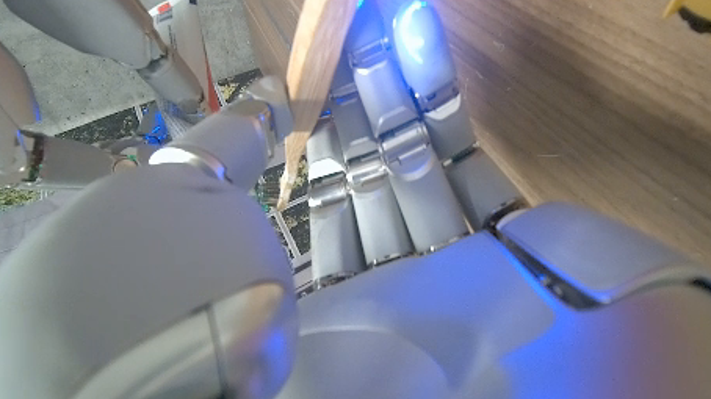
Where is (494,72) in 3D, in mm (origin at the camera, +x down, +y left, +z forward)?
(-70, -83, 200)

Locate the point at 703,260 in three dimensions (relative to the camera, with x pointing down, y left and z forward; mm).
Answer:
(22, -140, 132)

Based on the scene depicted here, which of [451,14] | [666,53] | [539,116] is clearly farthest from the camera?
[451,14]

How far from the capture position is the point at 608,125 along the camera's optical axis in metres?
0.148

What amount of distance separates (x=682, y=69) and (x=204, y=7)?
3.194 feet

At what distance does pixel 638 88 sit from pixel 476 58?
94 millimetres

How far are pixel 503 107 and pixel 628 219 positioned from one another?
8.5 cm

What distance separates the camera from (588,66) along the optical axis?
5.81 inches

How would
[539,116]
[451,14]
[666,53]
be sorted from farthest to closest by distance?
1. [451,14]
2. [539,116]
3. [666,53]

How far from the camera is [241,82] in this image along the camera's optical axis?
98.5cm

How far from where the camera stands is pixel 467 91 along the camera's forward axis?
22.6 cm

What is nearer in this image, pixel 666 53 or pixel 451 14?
pixel 666 53

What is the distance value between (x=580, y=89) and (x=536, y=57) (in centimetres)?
2.8

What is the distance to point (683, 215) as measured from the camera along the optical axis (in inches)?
5.25

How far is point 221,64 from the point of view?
0.976 m

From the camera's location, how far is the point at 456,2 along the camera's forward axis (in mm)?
209

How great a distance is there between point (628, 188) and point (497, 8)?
0.351ft

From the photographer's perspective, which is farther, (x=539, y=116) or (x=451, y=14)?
(x=451, y=14)

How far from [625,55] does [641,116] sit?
0.078 feet

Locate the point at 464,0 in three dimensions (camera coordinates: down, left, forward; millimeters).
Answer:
(-110, -66, 201)

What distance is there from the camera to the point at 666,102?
0.409 feet

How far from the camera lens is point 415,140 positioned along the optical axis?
110 mm
